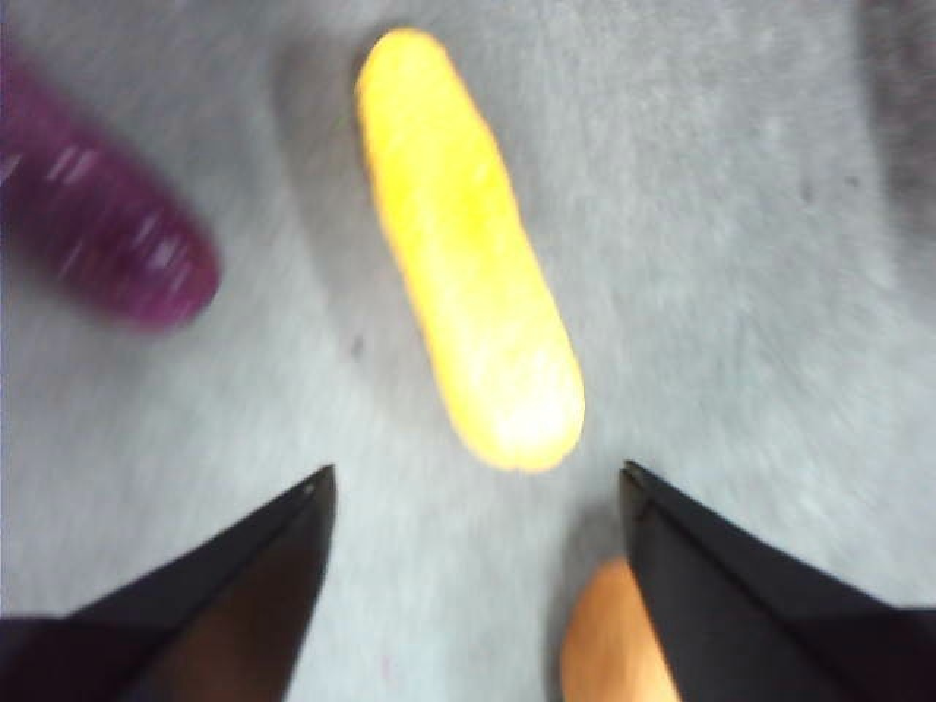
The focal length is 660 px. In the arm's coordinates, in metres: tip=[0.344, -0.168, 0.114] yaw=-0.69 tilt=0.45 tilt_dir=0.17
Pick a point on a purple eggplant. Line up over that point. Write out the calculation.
Purple eggplant: at (85, 208)
Spot straight below the gripper: (391, 425)
Gap right in the image ≈ -0.082 m
Gap up in the image ≈ 0.063 m
Image right, in the arm's axes = (cos(yaw), sin(yaw)) = (cos(-0.69), sin(-0.69)) = (0.771, -0.637)
Image up, in the arm's axes = (-sin(yaw), cos(yaw)) = (0.637, 0.771)
Move = gap right × image right + gap up × image up = -0.082 × (0.771, -0.637) + 0.063 × (0.637, 0.771) = (-0.023, 0.101) m
Goal = tip + move = (0.344, -0.168) + (-0.023, 0.101) = (0.321, -0.067) m
Distance to move = √((-0.023)² + 0.101²) = 0.104 m
Lined up to begin with (within 0.02 m)? 0.104 ≥ 0.02, so no
